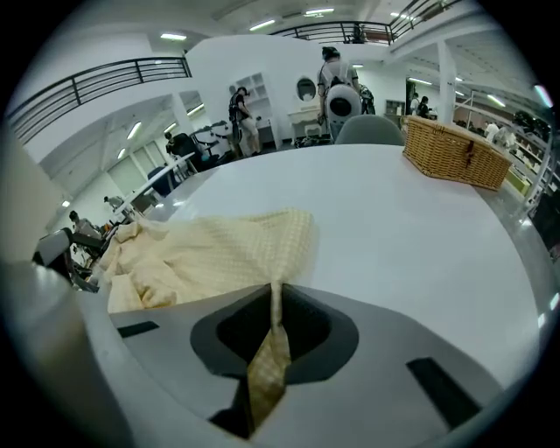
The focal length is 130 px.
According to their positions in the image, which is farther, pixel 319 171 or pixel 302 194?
pixel 319 171

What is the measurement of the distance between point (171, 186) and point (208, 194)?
1.763 meters

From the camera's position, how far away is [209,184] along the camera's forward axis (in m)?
0.375

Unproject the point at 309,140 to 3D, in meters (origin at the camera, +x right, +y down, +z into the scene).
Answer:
(0.661, -1.821, 2.666)

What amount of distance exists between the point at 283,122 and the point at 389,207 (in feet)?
12.404

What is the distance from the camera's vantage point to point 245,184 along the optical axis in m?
0.304

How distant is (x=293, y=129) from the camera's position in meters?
2.851

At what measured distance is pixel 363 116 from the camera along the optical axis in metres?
0.451

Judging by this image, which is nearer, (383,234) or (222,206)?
(383,234)

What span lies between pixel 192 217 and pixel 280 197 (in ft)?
0.655

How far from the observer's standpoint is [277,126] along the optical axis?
3006mm

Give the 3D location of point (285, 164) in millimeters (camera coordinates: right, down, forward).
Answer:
(15, -147, 327)

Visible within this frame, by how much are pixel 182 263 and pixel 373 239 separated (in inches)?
8.81

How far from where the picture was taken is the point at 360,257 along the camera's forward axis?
124 mm

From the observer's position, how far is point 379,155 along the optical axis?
0.867ft

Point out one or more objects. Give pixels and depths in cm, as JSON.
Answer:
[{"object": "cloth", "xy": [210, 255], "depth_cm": 13.3}]

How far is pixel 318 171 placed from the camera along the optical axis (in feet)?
0.870

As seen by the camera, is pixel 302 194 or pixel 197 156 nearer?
pixel 302 194
